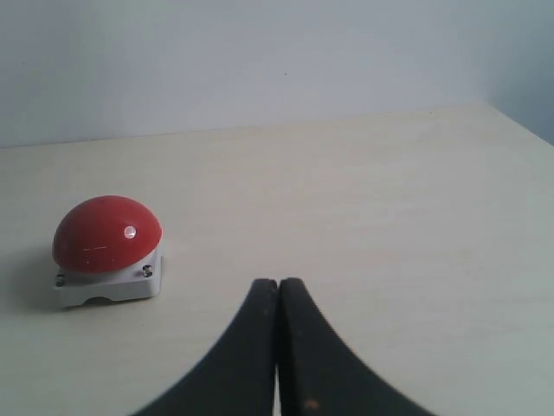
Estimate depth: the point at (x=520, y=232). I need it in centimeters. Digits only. 44
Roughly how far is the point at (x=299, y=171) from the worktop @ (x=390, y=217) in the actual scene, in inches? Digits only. 6
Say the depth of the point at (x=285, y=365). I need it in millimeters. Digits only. 96
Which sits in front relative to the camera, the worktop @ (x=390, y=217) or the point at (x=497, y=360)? point at (x=497, y=360)
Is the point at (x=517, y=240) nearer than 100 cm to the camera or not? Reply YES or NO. YES
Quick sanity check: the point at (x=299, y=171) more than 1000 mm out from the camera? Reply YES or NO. NO
